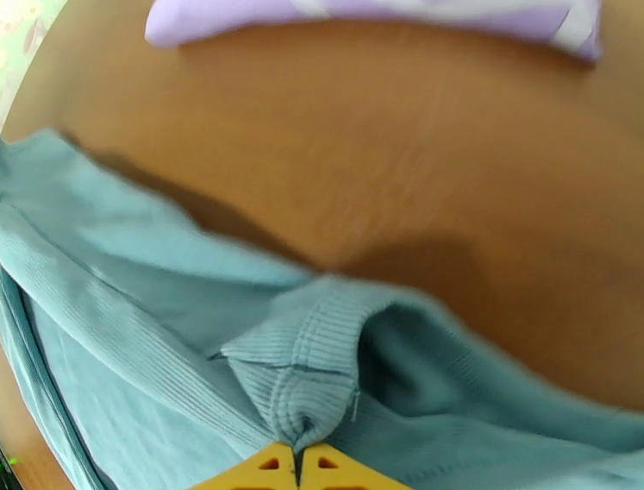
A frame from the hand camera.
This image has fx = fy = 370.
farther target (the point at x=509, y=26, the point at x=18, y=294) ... the point at x=18, y=294
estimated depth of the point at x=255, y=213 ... 151 millimeters
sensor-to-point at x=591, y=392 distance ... 94 millimeters
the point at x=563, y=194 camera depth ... 108 millimeters
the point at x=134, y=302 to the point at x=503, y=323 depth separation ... 32 millimeters
